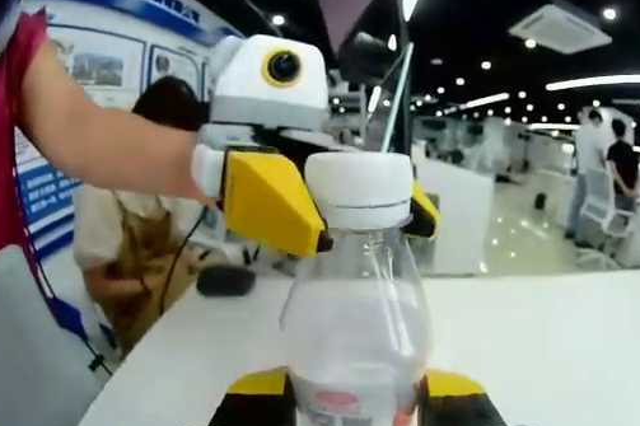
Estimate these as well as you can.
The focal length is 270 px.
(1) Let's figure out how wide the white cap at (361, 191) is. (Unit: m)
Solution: 0.030
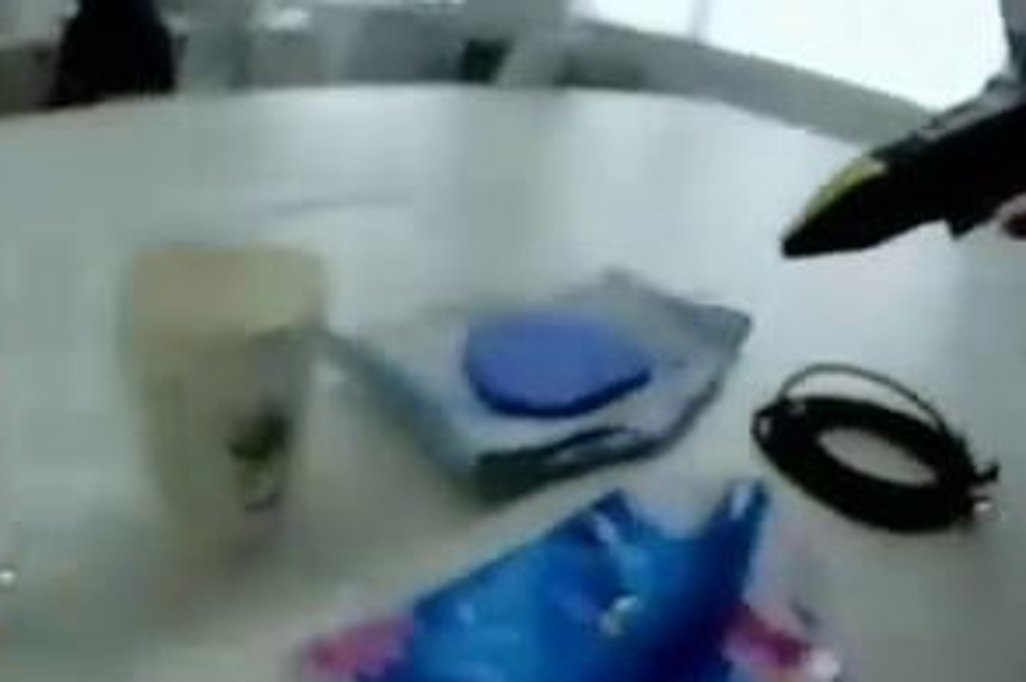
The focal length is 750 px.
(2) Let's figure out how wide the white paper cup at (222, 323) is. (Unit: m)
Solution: 0.050
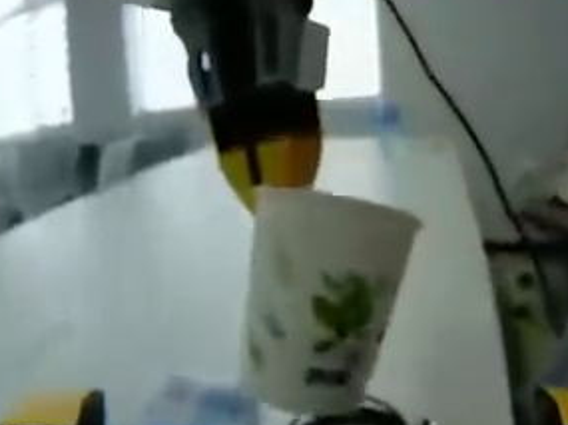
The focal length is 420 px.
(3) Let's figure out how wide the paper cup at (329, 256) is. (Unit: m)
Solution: 0.054
